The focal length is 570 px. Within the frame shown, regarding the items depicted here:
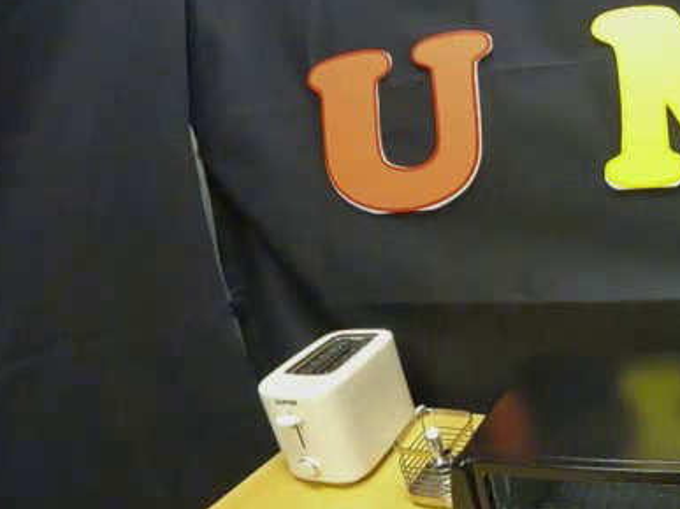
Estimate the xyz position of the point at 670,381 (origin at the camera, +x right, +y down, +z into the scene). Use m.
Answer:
(0.281, 0.127, 0.412)

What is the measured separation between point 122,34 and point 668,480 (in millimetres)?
1116

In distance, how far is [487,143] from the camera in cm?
78.8

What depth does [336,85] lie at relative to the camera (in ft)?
2.98

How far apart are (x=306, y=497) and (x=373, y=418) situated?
15.3cm

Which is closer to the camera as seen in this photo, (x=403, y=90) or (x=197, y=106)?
(x=403, y=90)

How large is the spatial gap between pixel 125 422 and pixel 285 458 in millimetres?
398

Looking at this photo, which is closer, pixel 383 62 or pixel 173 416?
pixel 383 62

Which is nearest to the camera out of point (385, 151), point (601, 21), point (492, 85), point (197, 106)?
point (601, 21)

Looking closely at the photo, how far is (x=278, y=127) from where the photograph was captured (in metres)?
0.97

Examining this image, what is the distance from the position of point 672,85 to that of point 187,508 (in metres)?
1.18

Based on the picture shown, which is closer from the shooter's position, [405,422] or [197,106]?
[405,422]

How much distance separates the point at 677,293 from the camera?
641 millimetres

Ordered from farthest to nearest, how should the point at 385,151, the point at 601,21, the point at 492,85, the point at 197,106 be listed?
the point at 197,106, the point at 385,151, the point at 492,85, the point at 601,21

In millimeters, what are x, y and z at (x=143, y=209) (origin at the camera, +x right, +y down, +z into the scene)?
(-368, -95, 985)

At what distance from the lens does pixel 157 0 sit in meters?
0.97

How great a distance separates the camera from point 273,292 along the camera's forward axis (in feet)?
3.46

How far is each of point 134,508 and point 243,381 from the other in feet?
1.21

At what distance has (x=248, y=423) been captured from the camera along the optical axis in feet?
3.54

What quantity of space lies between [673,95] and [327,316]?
27.14 inches

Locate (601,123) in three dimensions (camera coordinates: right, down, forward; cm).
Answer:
(34.7, -21.4, 69.4)

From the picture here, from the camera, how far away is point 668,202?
0.65 meters

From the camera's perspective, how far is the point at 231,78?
98.8cm
